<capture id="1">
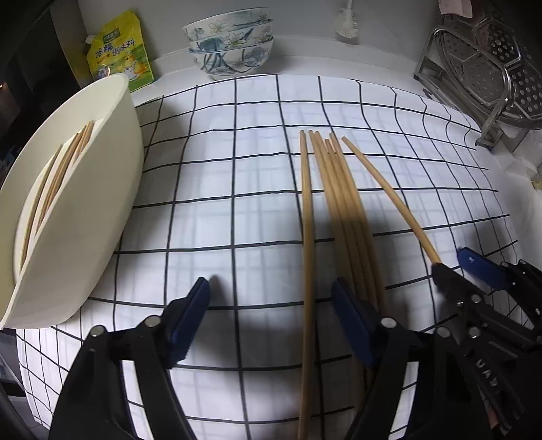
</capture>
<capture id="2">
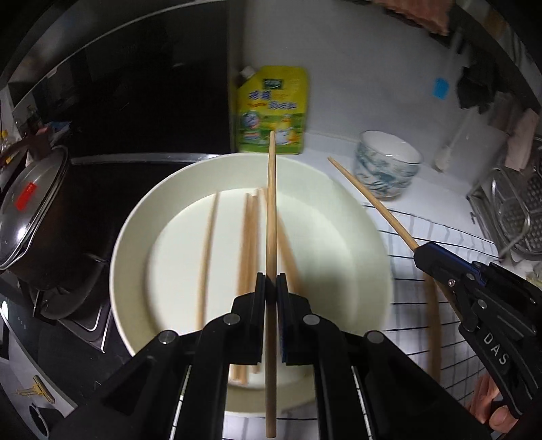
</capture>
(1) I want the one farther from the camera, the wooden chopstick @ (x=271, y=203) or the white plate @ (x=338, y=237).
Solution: The white plate
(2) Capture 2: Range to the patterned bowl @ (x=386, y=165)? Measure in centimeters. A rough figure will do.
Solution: Approx. 27 cm
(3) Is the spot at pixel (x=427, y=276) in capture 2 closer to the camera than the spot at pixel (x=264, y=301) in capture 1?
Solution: No
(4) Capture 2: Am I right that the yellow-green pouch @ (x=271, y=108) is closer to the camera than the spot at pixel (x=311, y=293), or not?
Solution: No
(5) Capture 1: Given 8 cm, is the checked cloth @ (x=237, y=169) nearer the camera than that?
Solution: No
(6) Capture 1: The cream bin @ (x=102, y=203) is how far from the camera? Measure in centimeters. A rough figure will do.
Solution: Approx. 10 cm
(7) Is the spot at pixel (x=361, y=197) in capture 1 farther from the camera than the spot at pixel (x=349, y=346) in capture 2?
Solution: Yes
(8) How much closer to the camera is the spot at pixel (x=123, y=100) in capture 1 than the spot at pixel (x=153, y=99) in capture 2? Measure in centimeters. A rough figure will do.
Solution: 17 cm
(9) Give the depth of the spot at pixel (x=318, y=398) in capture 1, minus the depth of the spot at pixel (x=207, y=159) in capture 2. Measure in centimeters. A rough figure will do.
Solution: -16 cm
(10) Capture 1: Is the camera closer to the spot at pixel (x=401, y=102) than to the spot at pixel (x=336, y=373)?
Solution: No
